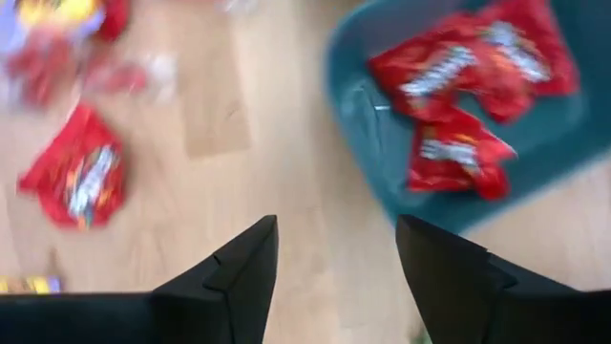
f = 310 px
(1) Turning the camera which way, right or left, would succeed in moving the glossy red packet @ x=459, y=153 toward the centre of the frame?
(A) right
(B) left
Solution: (A) right
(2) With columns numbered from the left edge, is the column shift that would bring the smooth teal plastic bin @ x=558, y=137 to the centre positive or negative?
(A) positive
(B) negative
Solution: (B) negative
